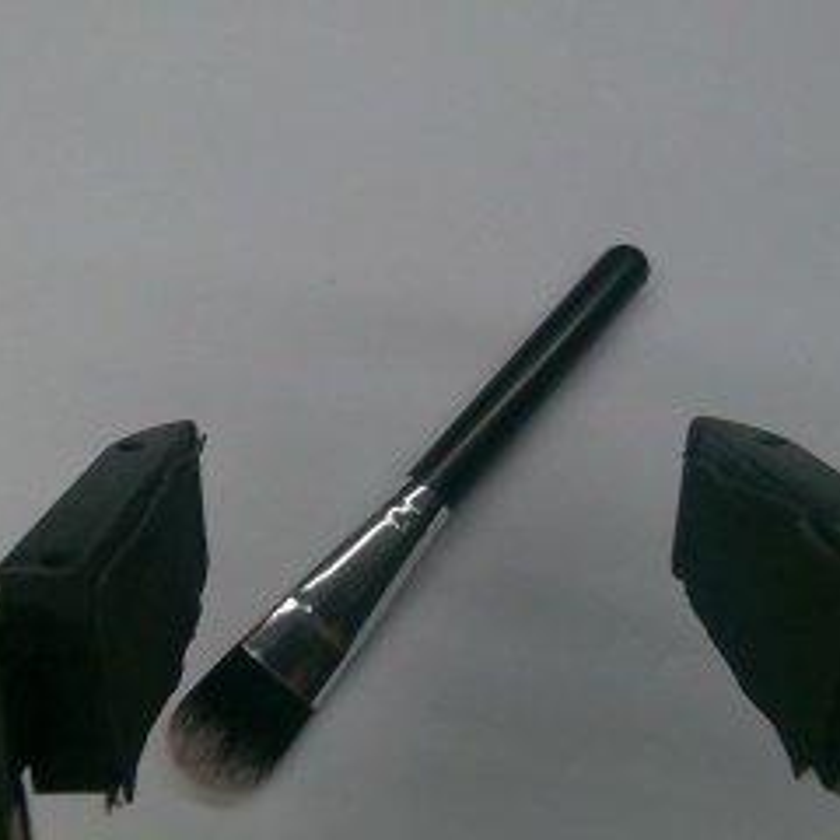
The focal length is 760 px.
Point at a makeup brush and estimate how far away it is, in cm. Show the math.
Position in the image: (246, 708)
Edge pixels: (193, 779), (553, 309)
Size in the image = sqrt((553 - 193)**2 + (779 - 309)**2) = 592 px
Actual size ~ 12.1 cm
Depth = focal length * actual size / size in the image = 760 * 12.1 / 592 = 15.5 cm
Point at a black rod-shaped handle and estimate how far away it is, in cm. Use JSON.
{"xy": [446, 470], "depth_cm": 15.6}
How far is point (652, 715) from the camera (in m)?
0.14
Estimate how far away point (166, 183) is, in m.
0.20
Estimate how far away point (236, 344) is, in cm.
17.9
